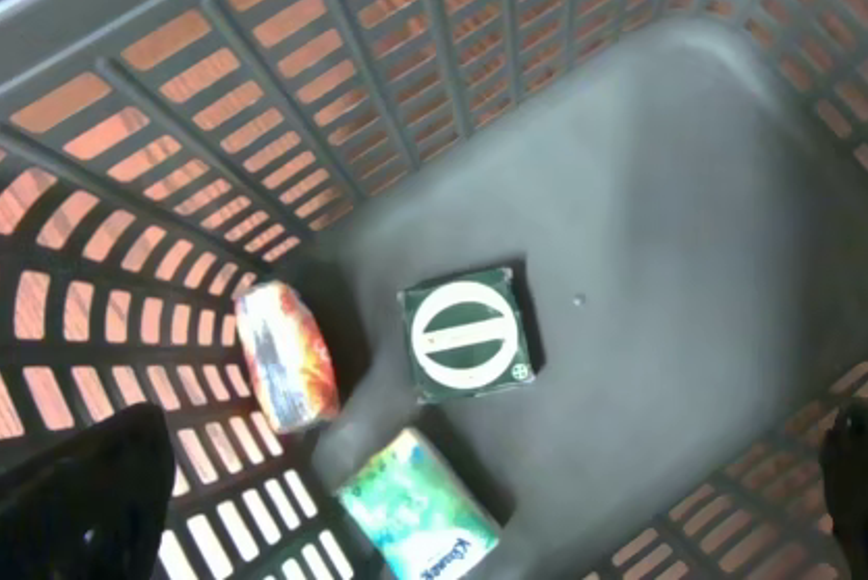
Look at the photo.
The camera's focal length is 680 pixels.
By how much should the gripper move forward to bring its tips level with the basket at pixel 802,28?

31.8 cm.

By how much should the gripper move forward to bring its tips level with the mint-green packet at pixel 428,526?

15.9 cm.

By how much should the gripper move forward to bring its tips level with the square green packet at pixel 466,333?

22.4 cm.

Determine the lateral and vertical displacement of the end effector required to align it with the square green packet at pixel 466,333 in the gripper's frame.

Left 1.3 cm and down 14.8 cm.

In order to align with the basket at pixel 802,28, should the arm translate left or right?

Right.

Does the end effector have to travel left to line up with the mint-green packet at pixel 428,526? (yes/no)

Yes.

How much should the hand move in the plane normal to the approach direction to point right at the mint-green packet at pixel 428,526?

Left 3.0 cm and down 21.7 cm.

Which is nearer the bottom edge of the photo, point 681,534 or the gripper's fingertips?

Point 681,534.

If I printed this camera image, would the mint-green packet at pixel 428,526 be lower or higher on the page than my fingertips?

Lower.

